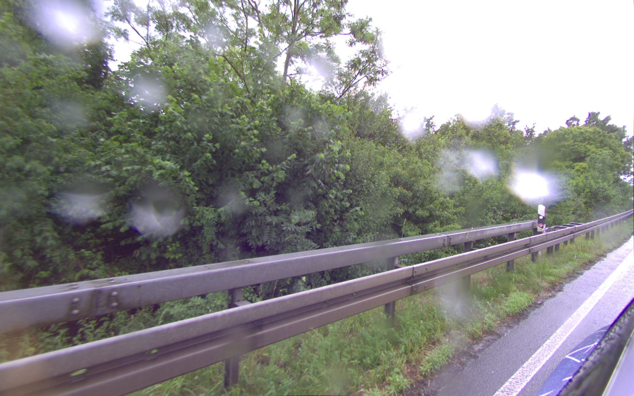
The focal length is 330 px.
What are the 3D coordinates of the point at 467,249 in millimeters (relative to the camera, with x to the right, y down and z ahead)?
(3624, 1236, 7661)

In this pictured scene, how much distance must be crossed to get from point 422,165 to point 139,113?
5516 millimetres

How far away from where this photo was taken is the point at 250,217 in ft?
15.3

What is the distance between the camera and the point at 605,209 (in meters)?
21.1

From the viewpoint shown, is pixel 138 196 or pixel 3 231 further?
pixel 138 196

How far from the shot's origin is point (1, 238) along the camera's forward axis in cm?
348

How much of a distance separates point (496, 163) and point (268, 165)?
12.5 metres

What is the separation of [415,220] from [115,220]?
5834 millimetres

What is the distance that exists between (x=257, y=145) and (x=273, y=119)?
2.40 ft

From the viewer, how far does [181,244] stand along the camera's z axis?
4.70m

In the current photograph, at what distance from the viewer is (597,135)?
33.1 metres

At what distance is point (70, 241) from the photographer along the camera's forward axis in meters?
4.65

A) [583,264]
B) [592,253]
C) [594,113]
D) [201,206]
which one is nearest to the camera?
[201,206]

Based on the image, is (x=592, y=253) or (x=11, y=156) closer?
(x=11, y=156)

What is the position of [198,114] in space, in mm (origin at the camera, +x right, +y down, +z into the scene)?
(-1505, -1018, 4322)

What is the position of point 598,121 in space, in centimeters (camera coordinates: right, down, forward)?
(3399, -830, 3895)

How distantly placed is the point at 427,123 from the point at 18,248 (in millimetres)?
13488

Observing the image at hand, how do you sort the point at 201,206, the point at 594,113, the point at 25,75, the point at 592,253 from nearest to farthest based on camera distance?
the point at 25,75, the point at 201,206, the point at 592,253, the point at 594,113

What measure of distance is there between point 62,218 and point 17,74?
180 centimetres

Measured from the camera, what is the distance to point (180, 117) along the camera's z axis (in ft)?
15.2

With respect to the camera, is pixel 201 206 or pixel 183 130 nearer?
pixel 183 130

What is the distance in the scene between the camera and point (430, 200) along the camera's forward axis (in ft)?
24.0

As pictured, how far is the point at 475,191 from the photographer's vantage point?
10.1 m
